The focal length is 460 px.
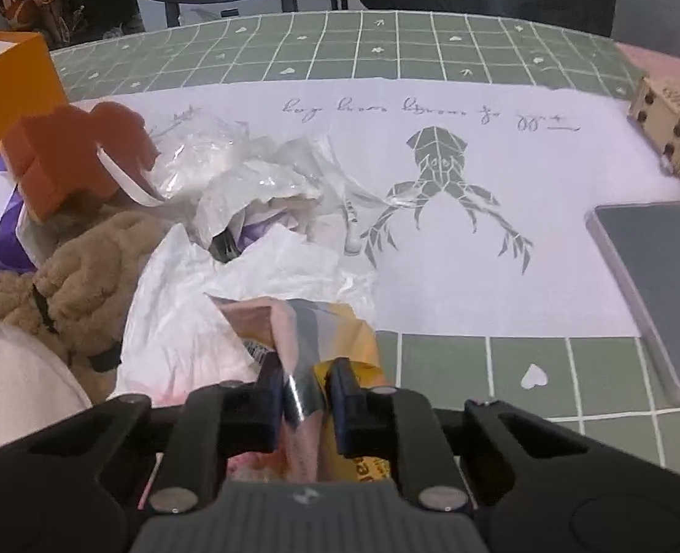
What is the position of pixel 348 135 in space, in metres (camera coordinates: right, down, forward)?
(0.007, -0.115, 0.364)

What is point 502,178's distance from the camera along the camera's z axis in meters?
0.319

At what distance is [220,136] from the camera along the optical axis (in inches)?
11.23

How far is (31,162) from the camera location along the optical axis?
0.216 metres

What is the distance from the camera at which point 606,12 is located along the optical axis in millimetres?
520

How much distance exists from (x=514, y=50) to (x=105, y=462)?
0.556m

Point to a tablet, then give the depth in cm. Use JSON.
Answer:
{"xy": [673, 274], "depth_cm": 24.2}

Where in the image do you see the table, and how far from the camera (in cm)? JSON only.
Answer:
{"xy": [440, 41], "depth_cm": 48.8}

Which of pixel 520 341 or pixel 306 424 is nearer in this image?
pixel 306 424

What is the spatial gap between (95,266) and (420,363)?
6.80 inches

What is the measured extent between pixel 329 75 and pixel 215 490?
44.9cm

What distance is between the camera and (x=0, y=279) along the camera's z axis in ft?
0.712

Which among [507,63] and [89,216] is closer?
[89,216]

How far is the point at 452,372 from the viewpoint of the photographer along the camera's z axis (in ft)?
0.741

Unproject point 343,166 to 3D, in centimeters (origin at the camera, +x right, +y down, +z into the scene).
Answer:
(0.3, -8.1, 33.4)

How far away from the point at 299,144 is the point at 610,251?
231 mm

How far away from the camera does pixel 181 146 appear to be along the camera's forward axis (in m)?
0.282

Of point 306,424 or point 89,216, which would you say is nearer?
point 306,424

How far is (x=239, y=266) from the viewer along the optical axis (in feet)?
0.729
